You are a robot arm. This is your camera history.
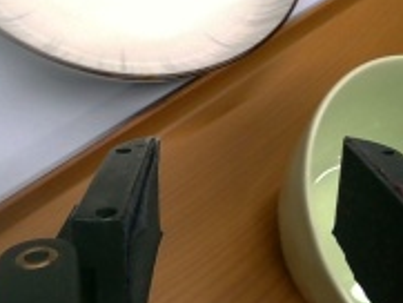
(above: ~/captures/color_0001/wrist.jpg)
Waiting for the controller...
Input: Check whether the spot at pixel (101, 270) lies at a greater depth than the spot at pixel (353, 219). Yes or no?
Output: no
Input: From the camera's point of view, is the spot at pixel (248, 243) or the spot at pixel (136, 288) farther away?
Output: The spot at pixel (248, 243) sits farther back.
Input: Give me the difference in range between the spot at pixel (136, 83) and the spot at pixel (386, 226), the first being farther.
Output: Estimated 0.14 m.
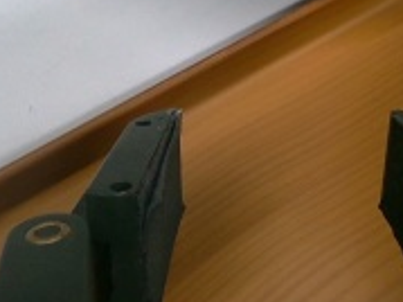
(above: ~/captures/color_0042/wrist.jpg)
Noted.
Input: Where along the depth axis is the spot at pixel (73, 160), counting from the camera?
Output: The camera is 0.13 m from the spot at pixel (73, 160).
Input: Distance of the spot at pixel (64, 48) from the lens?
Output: The camera is 0.14 m from the spot at pixel (64, 48).
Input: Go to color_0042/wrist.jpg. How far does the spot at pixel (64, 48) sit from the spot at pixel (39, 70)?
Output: They're about 0.01 m apart.
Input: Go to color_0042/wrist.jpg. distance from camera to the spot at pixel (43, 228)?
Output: About 0.07 m from the camera.
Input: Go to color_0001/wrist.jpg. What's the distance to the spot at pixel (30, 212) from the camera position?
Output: Close to 0.19 m.
